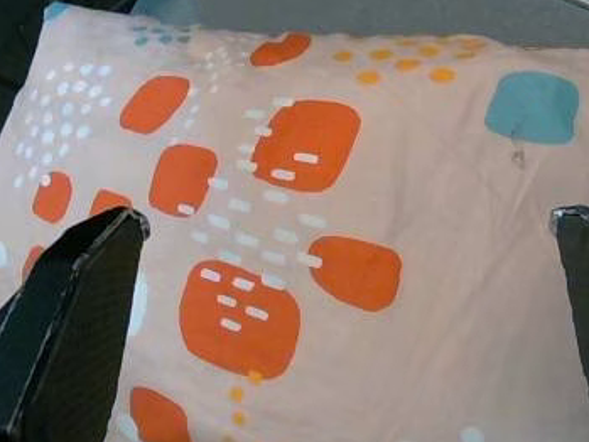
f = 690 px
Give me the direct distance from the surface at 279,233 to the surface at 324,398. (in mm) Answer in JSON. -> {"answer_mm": 96}
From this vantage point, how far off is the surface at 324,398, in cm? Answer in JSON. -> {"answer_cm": 38.4}
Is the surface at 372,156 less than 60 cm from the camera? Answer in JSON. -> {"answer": true}
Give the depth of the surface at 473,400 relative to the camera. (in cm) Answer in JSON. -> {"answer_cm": 35.6}
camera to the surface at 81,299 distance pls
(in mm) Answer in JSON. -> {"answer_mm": 85}
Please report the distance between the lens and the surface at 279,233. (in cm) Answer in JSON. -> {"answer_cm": 41.1}
